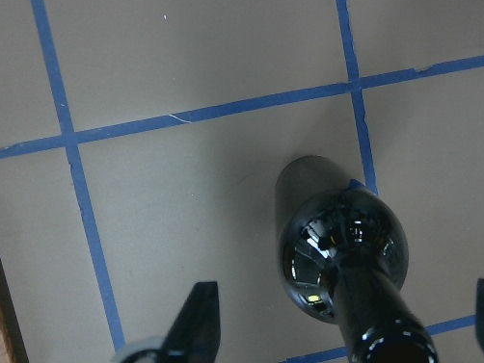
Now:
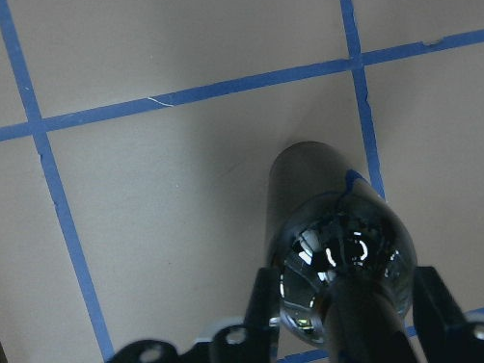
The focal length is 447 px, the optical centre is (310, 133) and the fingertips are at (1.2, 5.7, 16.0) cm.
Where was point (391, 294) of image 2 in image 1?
[388, 271]
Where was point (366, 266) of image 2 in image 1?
[365, 243]
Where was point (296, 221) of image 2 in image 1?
[303, 214]
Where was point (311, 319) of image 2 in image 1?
[320, 293]
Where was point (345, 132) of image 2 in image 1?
[344, 148]
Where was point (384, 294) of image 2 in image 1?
[382, 270]
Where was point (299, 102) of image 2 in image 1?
[303, 121]
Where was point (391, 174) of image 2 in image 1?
[386, 187]
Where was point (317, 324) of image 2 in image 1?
[325, 296]
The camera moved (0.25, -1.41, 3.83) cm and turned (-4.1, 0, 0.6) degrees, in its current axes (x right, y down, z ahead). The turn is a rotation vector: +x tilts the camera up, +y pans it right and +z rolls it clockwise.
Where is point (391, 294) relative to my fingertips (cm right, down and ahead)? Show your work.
In image 1: (388, 271)
Lens distortion: small
Corrected for the turn = (388, 271) rotated by (4.1, 0, -0.6) degrees = (388, 236)
Parallax in y = 236 − 294 = -58 px
Pixels from centre = 236 − 133 = 103 px
Depth = (focal length × move down − pixels from centre × move ahead) / parallax = (447 × (-1.41) − 103 × 3.83) / (-58) = (-630.27 − 394.49) / (-58) = -1024.76 / (-58) = 17.7 cm
Right of the camera = (x − centre x) × depth / focal length = (391 − 310) × 17.7 / 447 = 3.2 cm
Down from the camera = (y − centre y) × depth / focal length = (294 − 133) × 17.7 / 447 = 6.4 cm
Offset = (right, down, depth) − fingertips = (3.2, 6.4, 17.7) − (1.2, 5.7, 16.0) = (2.0, 0.7, 1.7) cm
If I closed now, would that point be between the fingertips? no
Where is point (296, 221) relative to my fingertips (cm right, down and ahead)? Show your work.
In image 1: (303, 214)
Lens distortion: small
Corrected for the turn = (303, 214) rotated by (4.1, 0, -0.6) degrees = (304, 181)
Parallax in y = 181 − 221 = -40 px
Pixels from centre = 181 − 133 = 48 px
Depth = (focal length × move down − pixels from centre × move ahead) / parallax = (447 × (-1.41) − 48 × 3.83) / (-40) = (-630.27 − 183.84) / (-40) = -814.11 / (-40) = 20.4 cm
Right of the camera = (x − centre x) × depth / focal length = (296 − 310) × 20.4 / 447 = -0.6 cm
Down from the camera = (y − centre y) × depth / focal length = (221 − 133) × 20.4 / 447 = 4.0 cm
Offset = (right, down, depth) − fingertips = (-0.6, 4.0, 20.4) − (1.2, 5.7, 16.0) = (-1.8, -1.7, 4.4) cm
If I closed now, would that point be between the fingertips? no
